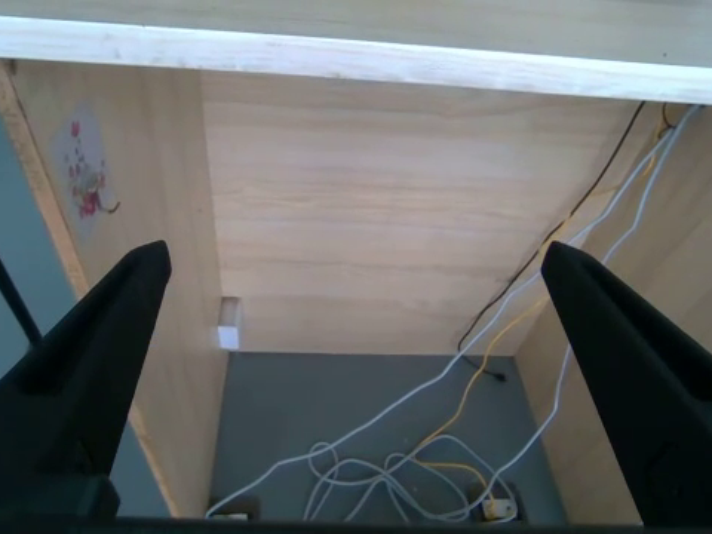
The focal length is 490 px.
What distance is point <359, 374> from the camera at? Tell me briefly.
Depth: 127.7 cm.
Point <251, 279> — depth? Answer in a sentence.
The camera is 108.0 cm from point <251, 279>.
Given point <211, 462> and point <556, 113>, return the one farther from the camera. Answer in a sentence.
My answer is point <211, 462>.
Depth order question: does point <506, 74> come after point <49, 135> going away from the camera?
No
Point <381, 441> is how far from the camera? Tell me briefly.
Maybe 117.4 cm.
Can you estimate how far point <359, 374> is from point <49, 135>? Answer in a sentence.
They're about 111.8 cm apart.
